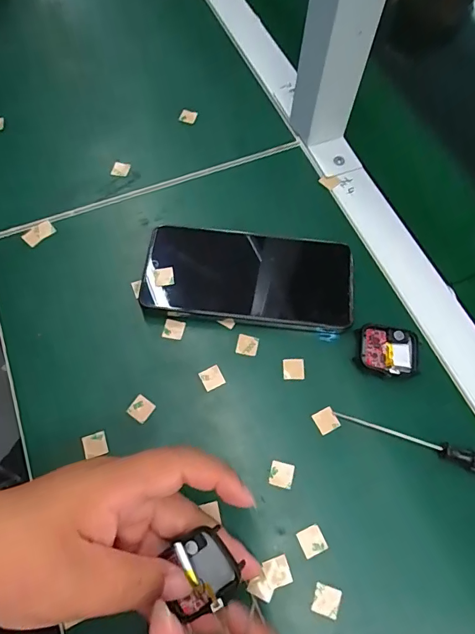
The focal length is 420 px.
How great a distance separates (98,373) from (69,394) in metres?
0.02

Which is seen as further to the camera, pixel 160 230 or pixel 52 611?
pixel 160 230

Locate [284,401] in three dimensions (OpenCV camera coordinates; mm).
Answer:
(34, 61, 300)

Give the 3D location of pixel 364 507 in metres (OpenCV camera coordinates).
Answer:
(0.082, 0.123, 0.271)

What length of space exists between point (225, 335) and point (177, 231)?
0.320ft

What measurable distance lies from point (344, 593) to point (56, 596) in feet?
0.54

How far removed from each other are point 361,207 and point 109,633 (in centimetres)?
36.3

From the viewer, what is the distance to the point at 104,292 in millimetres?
336

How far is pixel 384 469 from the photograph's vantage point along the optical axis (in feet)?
0.92

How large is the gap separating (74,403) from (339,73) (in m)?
0.33

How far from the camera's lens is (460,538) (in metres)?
0.26

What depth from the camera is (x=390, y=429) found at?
0.949ft

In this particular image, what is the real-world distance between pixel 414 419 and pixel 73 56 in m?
0.49

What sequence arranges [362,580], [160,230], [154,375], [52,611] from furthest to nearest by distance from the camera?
[160,230], [154,375], [362,580], [52,611]

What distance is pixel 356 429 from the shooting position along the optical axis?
29.1cm

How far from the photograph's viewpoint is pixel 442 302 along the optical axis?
1.118 feet

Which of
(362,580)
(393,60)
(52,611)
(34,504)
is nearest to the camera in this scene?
(52,611)

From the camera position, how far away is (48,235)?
0.36 meters

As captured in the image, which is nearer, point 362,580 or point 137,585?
point 137,585

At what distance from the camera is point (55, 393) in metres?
0.30

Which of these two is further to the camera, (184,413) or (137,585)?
(184,413)

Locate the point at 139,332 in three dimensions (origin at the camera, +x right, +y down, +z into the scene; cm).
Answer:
(-7.6, 1.2, 32.4)

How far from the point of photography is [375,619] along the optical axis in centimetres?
24.5
